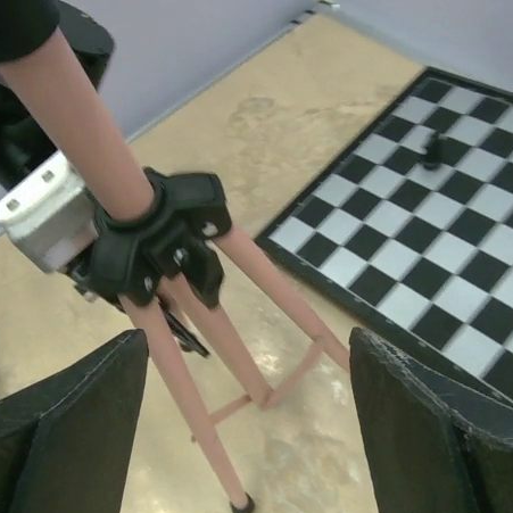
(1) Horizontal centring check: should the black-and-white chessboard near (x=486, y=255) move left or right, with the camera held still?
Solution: left
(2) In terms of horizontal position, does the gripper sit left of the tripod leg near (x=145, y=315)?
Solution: Nope.
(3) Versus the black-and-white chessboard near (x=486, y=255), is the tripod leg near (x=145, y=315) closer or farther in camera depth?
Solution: closer
